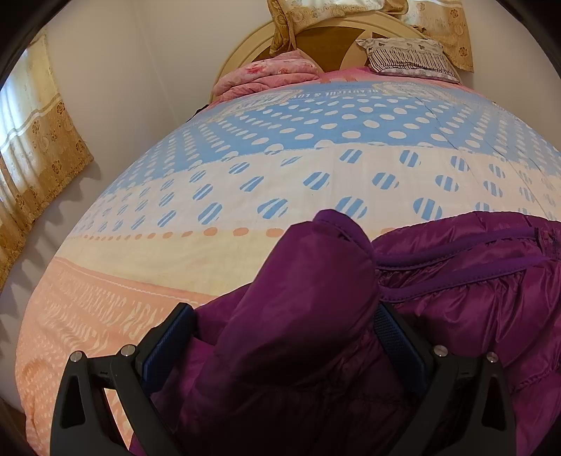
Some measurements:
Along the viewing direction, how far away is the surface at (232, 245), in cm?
About 16.9 cm
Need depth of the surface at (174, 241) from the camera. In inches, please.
About 7.6 in
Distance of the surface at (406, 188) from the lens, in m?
About 0.164 m
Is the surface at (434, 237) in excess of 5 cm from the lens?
Yep
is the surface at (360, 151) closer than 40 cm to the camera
Yep
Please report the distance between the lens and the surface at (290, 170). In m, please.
About 0.224 m
